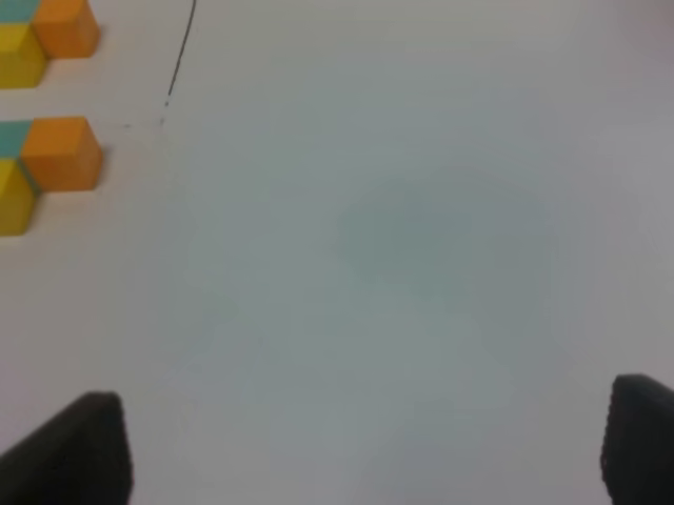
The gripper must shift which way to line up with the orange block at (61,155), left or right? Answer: left
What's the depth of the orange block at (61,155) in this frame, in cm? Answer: 47.3 cm
